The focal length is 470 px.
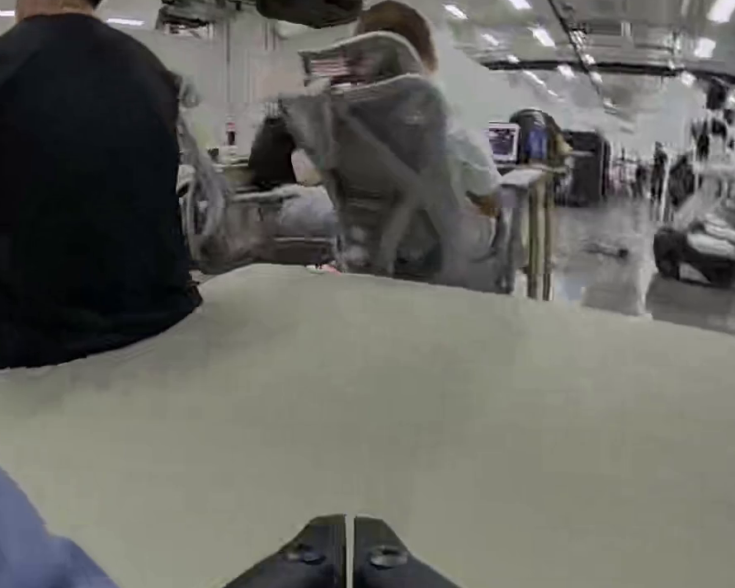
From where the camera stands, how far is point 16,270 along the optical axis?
601 millimetres

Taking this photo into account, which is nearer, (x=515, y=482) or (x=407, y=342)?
(x=515, y=482)

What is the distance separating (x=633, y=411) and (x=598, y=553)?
0.253 metres

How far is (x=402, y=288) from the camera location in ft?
3.345

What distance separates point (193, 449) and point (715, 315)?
2.942m

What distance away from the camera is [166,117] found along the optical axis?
73.6cm

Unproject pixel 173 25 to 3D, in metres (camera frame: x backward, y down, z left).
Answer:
(-6.017, -4.099, 2.903)

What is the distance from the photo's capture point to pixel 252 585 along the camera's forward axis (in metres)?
0.073

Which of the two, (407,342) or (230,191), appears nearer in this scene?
(407,342)

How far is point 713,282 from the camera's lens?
2885mm

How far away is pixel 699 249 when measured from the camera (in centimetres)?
287.1

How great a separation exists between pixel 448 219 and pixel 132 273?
730 millimetres

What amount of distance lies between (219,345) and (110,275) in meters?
0.218

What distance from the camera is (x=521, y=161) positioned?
1.904 meters

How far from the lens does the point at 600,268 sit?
3371 millimetres

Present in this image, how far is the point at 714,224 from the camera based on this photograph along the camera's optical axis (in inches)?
122.18

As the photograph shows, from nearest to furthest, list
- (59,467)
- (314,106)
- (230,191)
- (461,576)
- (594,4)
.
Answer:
(461,576) < (59,467) < (314,106) < (230,191) < (594,4)

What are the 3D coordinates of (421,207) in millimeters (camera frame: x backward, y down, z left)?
(-1125, -211, -130)

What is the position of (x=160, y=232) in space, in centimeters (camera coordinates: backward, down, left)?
(-75.3, -10.9, 35.5)

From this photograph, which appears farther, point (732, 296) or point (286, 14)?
point (286, 14)

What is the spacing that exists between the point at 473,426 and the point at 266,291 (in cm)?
63.7

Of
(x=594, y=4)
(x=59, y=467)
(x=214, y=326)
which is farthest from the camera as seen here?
(x=594, y=4)

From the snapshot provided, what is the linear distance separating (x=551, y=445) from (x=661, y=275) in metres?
3.388
